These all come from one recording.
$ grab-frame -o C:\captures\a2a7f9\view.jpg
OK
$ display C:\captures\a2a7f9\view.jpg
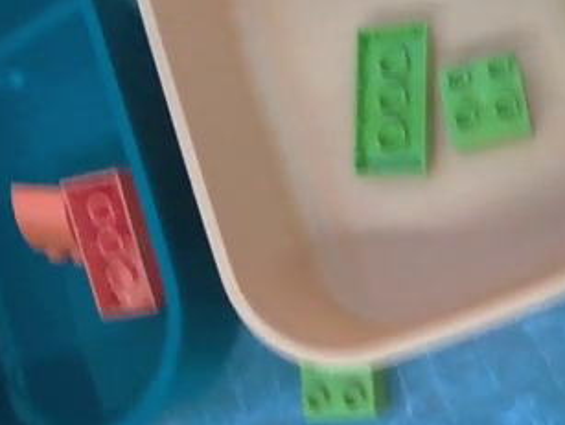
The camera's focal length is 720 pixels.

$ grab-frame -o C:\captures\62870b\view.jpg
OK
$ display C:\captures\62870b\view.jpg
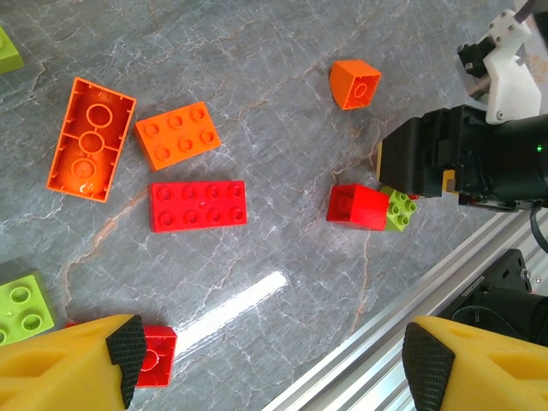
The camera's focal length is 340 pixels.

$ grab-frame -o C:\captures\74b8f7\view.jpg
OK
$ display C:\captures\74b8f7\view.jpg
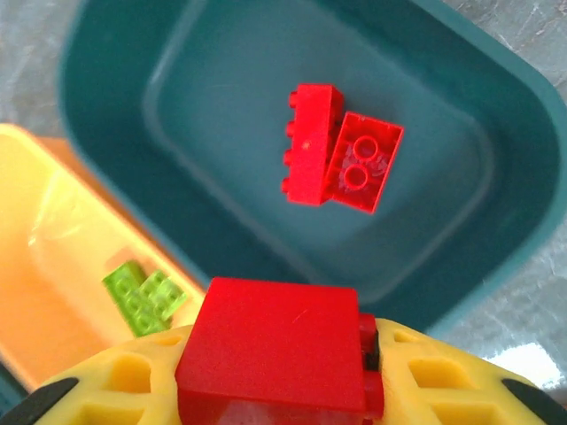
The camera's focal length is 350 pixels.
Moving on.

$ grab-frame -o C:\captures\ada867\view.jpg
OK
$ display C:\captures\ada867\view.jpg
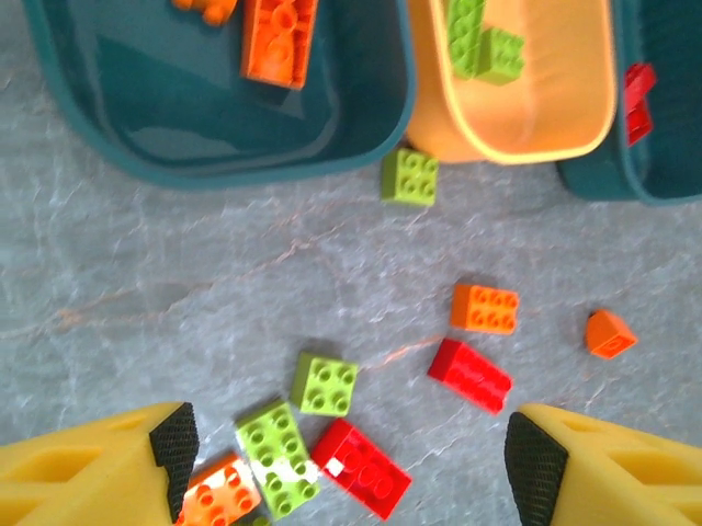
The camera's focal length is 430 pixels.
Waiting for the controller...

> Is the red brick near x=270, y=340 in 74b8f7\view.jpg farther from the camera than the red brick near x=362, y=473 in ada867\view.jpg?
Nope
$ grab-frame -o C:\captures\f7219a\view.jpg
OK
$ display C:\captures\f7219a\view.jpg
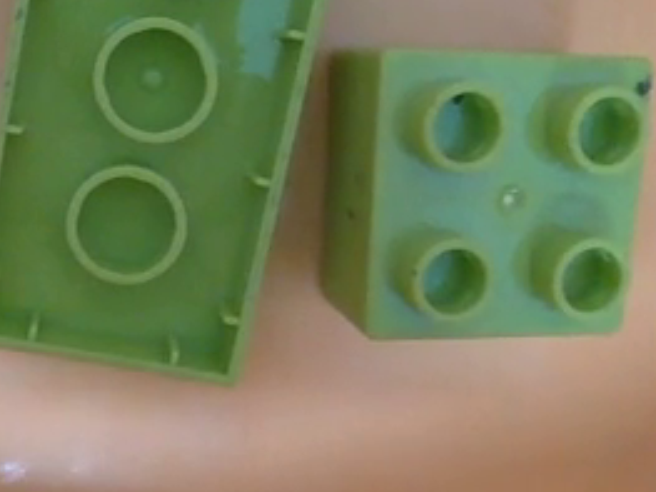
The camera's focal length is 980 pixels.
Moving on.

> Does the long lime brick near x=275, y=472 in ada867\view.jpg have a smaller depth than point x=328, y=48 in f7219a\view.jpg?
Nope
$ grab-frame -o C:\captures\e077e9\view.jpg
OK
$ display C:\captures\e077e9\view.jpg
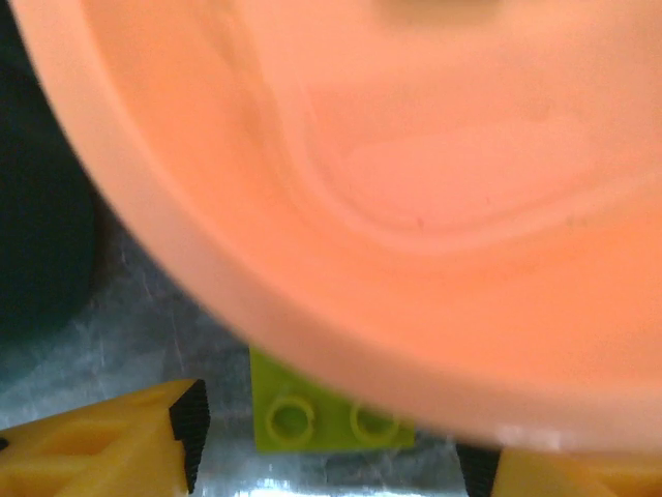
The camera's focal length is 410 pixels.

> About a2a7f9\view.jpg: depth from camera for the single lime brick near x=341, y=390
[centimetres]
28.8
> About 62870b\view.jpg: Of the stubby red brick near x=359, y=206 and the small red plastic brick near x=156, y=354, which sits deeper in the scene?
stubby red brick
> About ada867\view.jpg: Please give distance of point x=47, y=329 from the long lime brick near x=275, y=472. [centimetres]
14.3
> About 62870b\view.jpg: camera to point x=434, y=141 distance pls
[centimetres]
24.5
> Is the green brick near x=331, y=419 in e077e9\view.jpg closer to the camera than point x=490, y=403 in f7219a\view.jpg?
Yep
